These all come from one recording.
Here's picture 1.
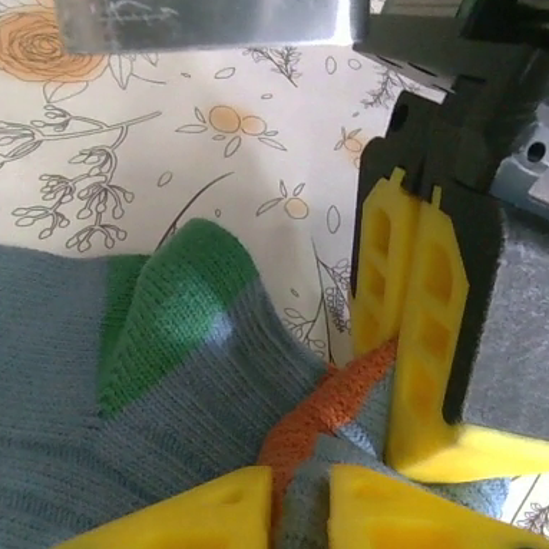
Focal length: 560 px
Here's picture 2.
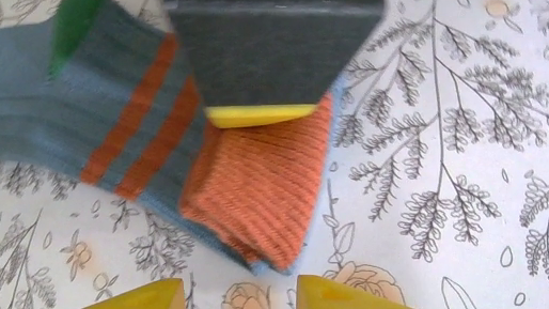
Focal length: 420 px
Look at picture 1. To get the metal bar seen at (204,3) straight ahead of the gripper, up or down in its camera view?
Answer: up
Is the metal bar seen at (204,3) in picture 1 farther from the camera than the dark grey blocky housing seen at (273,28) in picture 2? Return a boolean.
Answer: false
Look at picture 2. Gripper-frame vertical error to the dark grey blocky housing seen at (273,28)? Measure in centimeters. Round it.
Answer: 5 centimeters up
